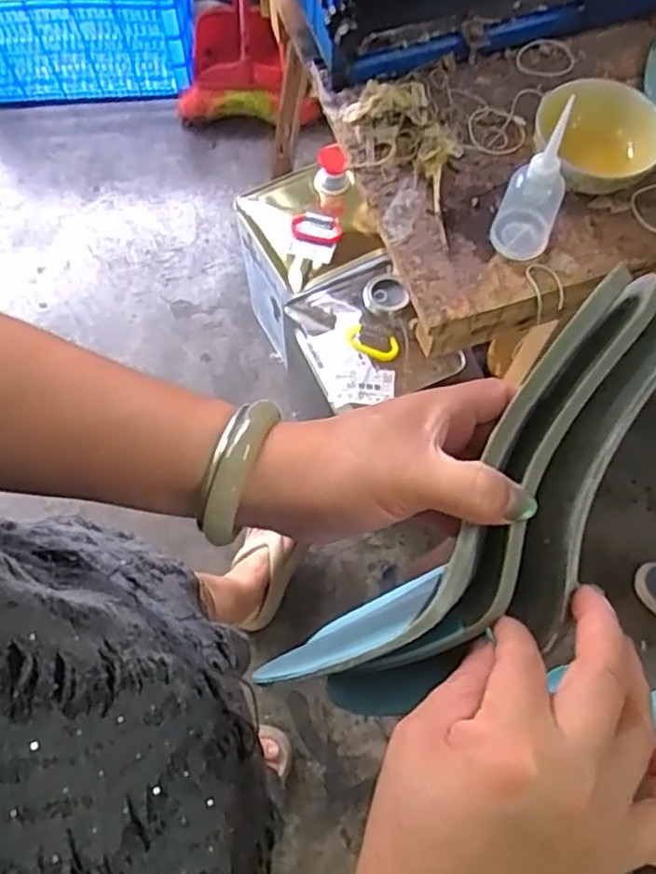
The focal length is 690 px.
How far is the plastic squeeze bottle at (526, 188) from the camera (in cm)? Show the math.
Opposite edges: (574, 95), (506, 259)
Real size ≈ 18.9 cm
Size in the image = √((574 - 506)² + (259 - 95)²) = 178 px
Depth = focal length · real size / size in the image = 690 · 18.9 / 178 = 73.3 cm
